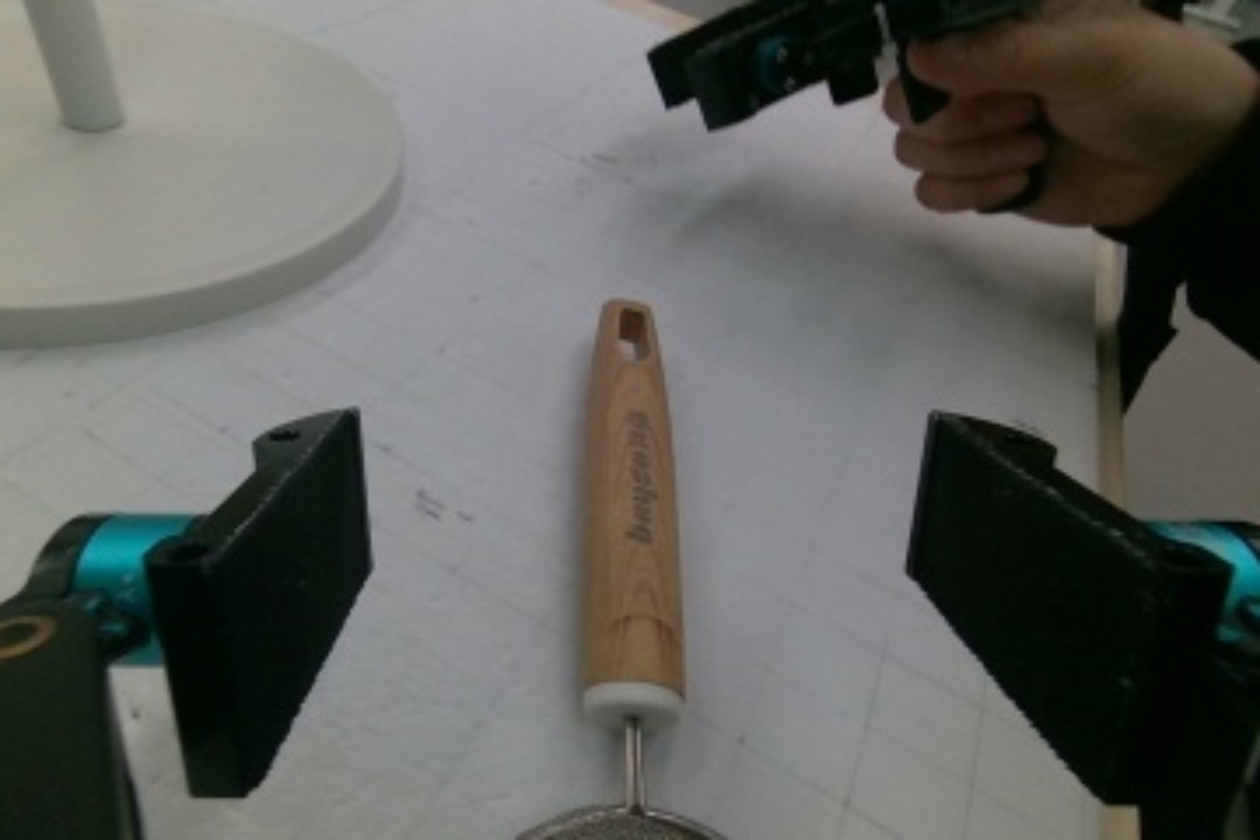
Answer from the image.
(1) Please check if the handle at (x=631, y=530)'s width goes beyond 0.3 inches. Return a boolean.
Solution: True
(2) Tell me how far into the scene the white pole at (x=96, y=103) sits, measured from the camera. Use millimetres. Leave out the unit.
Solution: 250
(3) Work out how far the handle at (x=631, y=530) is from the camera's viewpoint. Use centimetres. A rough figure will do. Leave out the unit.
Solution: 17
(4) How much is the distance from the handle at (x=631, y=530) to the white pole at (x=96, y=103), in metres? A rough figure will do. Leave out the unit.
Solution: 0.23
